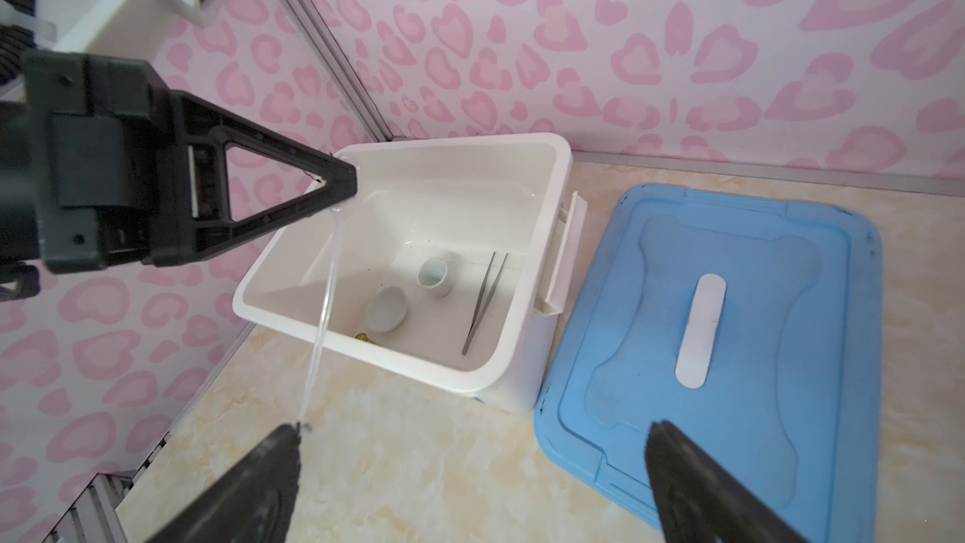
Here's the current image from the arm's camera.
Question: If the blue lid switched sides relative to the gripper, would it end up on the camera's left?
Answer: yes

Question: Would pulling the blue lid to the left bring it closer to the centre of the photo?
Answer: yes

